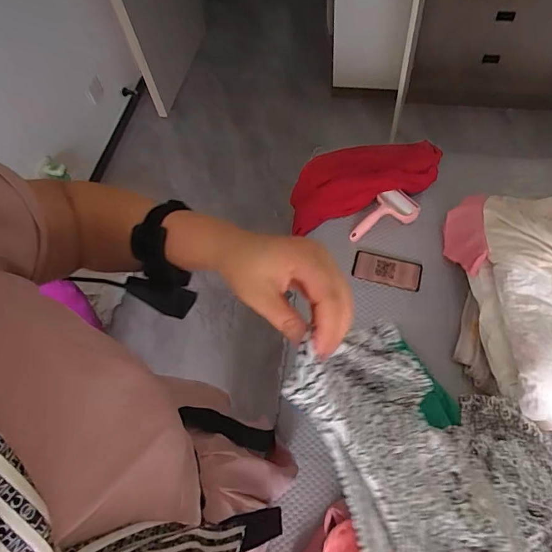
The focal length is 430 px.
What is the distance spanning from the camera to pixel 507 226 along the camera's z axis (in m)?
0.83

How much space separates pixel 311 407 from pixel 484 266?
0.69 m

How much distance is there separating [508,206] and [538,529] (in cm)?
61.3

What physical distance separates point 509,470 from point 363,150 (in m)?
0.80

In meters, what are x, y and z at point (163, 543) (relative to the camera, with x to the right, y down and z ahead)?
(-0.066, 0.158, 0.269)

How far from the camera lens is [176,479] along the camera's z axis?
291mm

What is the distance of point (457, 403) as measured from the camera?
33.59 inches

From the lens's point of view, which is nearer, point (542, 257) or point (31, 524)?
point (31, 524)

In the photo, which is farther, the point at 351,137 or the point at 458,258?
the point at 351,137

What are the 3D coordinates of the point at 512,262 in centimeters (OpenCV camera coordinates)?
(44.4, -2.5, 79.2)

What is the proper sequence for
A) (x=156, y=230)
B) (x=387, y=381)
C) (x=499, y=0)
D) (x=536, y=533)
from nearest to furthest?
(x=156, y=230) → (x=387, y=381) → (x=536, y=533) → (x=499, y=0)

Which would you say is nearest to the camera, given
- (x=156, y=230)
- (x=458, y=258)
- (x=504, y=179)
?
(x=156, y=230)

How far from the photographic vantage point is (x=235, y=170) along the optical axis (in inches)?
75.97

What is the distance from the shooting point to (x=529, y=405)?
70.7 centimetres

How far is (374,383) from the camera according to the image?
44.9 cm

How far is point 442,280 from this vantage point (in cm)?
97.5

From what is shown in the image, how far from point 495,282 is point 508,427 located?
10.21 inches

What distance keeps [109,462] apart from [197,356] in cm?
127.4

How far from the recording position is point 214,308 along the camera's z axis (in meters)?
1.55

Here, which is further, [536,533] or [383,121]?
[383,121]

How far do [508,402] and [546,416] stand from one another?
2.39 inches

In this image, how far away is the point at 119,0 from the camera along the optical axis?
5.198 feet

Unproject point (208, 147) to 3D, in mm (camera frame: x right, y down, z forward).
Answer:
(-299, -571, 1914)
